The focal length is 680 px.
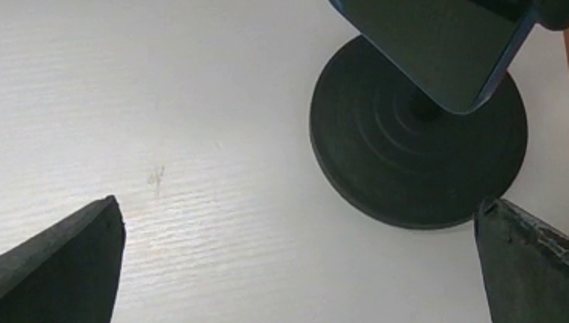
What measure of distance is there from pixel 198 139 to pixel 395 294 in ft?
0.409

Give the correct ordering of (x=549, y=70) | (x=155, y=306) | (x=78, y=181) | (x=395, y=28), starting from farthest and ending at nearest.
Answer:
(x=549, y=70) > (x=78, y=181) > (x=155, y=306) > (x=395, y=28)

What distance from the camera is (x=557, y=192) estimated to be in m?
0.342

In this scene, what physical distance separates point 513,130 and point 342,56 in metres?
0.097

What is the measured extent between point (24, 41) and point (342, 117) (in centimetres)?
17.7

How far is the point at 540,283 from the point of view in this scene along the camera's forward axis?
108 mm

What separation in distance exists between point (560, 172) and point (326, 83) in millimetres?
130

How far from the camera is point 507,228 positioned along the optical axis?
126 mm

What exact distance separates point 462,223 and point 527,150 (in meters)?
0.056

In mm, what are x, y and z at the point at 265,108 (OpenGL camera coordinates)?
(-9, 28, -354)

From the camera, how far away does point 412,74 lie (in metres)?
0.205

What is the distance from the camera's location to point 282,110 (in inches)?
13.97

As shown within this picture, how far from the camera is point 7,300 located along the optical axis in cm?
9.3

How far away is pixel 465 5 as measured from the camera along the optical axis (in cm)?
17.4

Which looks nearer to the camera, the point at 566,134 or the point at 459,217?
the point at 459,217

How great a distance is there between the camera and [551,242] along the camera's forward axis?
4.35 inches

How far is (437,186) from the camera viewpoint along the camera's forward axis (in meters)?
0.329

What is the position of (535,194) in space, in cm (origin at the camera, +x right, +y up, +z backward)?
(12.9, -1.7, -34.1)

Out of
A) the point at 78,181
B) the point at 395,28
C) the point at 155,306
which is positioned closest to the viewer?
the point at 395,28

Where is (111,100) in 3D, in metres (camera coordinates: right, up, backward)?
(-0.090, 0.032, -0.355)

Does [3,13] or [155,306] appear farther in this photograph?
[3,13]

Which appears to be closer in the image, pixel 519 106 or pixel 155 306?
pixel 155 306

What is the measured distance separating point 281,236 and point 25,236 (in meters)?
0.123
